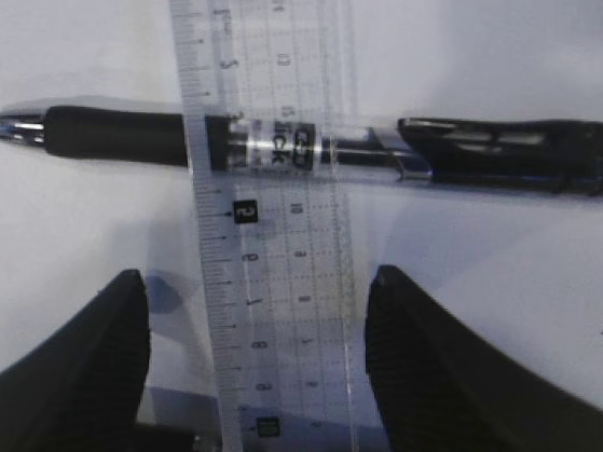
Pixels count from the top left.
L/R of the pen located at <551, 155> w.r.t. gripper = right
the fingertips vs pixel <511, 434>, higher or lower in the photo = higher
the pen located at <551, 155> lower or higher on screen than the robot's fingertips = higher
